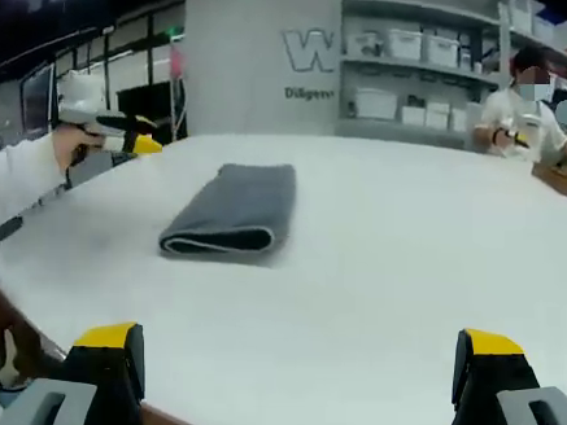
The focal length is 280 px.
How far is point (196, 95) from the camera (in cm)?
271.7
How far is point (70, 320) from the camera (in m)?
0.23
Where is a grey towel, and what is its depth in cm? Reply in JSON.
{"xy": [240, 213], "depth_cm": 42.7}
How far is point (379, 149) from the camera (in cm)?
100.3
